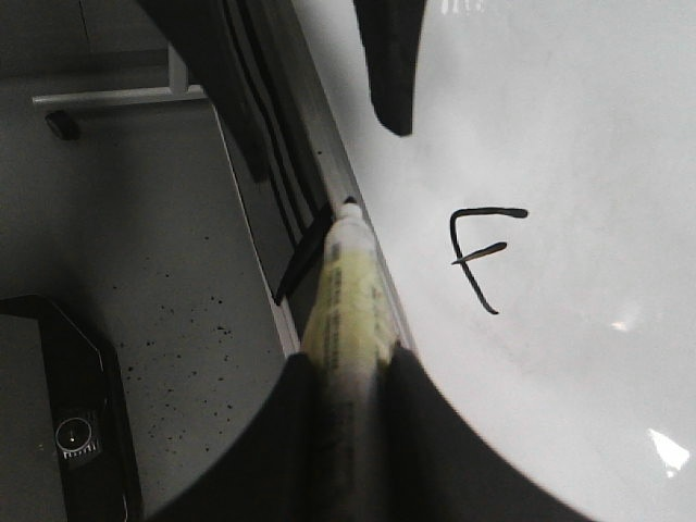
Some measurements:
Input: Tell me the distance from the viewpoint to the marker located at (346, 295). A rough figure will do.
Output: Estimated at 0.13 metres.
Input: Could you estimate how far point (140, 177) is from the camera? A rough figure will do.
Output: Somewhere near 1.16 metres.
Input: Could you check which is nearer to the camera, point (557, 179) or point (233, 116)?
Output: It looks like point (233, 116) is nearer.
Input: is point (433, 275) further away than 0.14 metres from cam
(yes/no)
Output: Yes
Input: How far is point (140, 177) from the marker located at (346, 295)? A rough figure will do.
Output: Approximately 1.14 metres.
